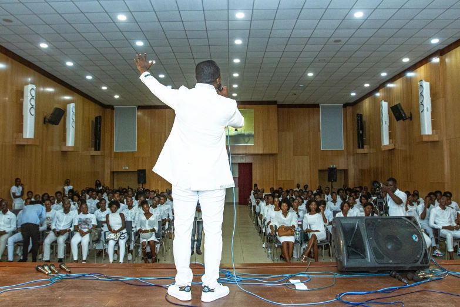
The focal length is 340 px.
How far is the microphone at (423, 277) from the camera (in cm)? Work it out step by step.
Edges: (413, 277), (432, 276)
Physical size across the view: about 15.2 cm
Apparent size = sqrt((432 - 413)^2 + (277 - 276)^2) = 19 px
Depth = focal length * physical size / apparent size = 340 * 15.2 / 19 = 272.0 cm
